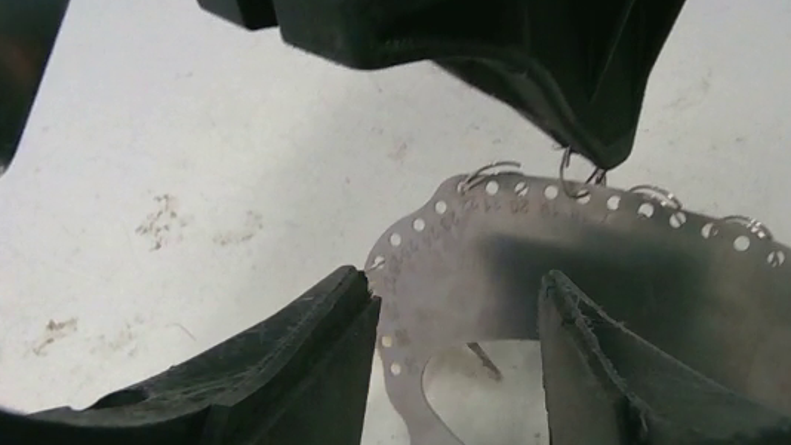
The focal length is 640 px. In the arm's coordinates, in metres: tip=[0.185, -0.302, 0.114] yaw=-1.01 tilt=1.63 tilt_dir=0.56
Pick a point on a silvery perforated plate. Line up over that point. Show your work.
Silvery perforated plate: pixel (736, 303)
Spot straight below the gripper: (451, 281)
Offset right in the image ≈ 0.076 m
Offset up in the image ≈ 0.016 m, ignoring height (the point only appears below the landing spot because of the viewpoint)
Image right, in the arm's axes = (cos(yaw), sin(yaw)) = (cos(-1.01), sin(-1.01)) = (0.532, -0.847)
Image up, in the arm's axes = (-sin(yaw), cos(yaw)) = (0.847, 0.532)
Move = offset right × image right + offset up × image up = 0.076 × (0.532, -0.847) + 0.016 × (0.847, 0.532) = (0.054, -0.056) m
New position = tip + move = (0.185, -0.302) + (0.054, -0.056) = (0.239, -0.358) m
Distance to move = √(0.054² + (-0.056)²) = 0.078 m
Lined up already (within 0.02 m)? 0.078 ≥ 0.02, so no
